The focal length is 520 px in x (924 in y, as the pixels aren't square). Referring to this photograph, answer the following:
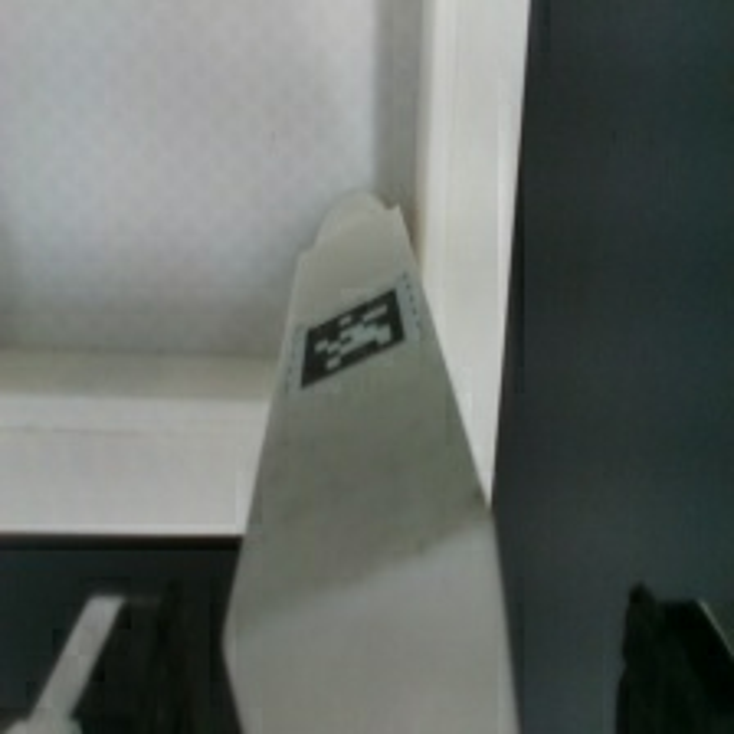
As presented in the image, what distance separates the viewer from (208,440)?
0.172 metres

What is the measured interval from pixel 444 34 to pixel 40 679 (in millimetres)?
210

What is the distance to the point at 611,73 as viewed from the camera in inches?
7.25

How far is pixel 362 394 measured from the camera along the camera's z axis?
0.086m

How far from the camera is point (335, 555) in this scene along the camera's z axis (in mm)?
62

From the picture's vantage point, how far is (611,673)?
23.1 centimetres

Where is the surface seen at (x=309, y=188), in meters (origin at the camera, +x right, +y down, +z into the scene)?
(-0.022, -0.034, 0.184)

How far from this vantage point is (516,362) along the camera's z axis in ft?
0.659

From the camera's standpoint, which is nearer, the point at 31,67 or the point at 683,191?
the point at 31,67

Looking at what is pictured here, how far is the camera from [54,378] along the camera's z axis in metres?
0.173

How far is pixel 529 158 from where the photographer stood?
0.187m

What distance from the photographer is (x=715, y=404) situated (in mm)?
211

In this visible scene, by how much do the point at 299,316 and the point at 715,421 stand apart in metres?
0.182

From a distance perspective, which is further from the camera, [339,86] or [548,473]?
[548,473]

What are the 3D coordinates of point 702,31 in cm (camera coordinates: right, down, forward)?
(11.7, -6.6, 18.4)

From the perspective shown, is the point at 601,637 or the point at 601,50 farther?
the point at 601,637

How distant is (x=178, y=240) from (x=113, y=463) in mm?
48

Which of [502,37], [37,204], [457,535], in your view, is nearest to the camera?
[457,535]

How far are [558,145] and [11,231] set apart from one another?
0.193m

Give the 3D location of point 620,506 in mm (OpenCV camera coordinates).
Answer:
(103, 34, 216)

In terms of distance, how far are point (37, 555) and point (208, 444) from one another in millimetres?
85

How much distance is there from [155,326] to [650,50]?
185 millimetres

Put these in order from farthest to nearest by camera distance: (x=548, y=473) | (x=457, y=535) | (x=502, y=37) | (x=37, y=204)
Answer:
1. (x=548, y=473)
2. (x=37, y=204)
3. (x=502, y=37)
4. (x=457, y=535)
